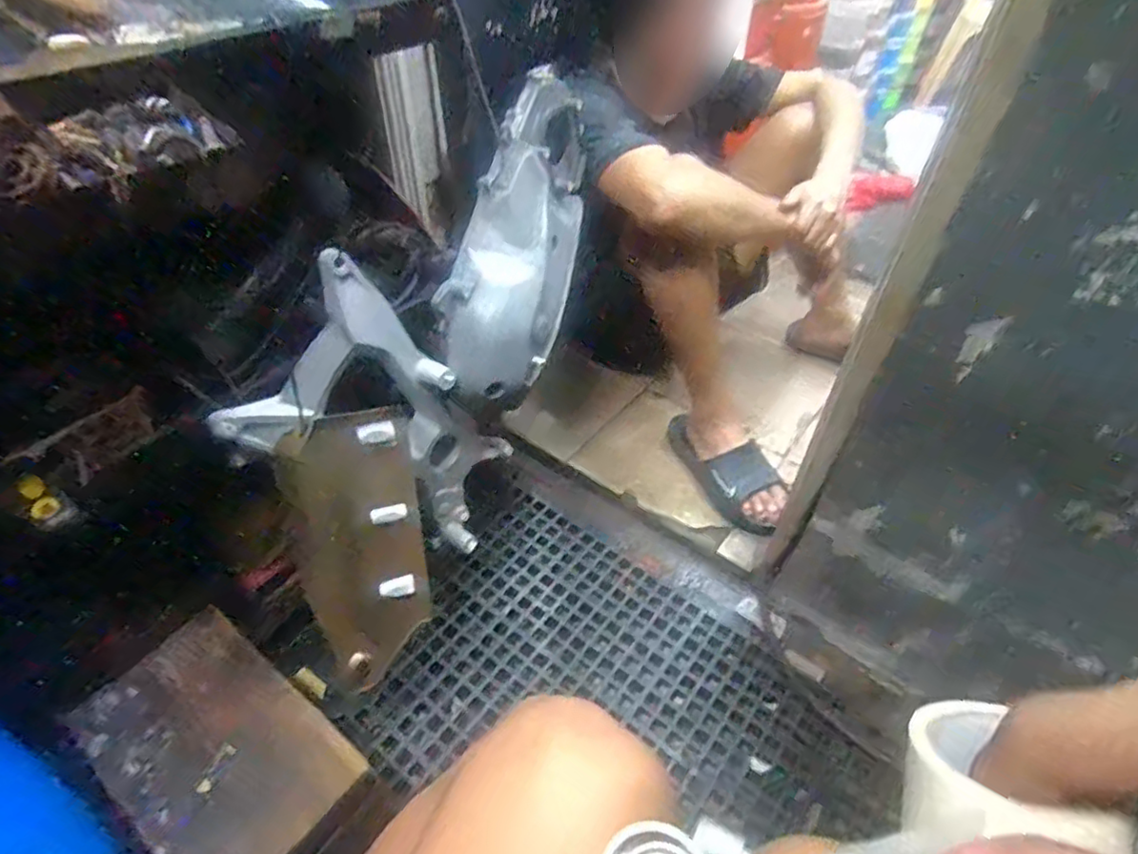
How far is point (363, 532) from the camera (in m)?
0.674
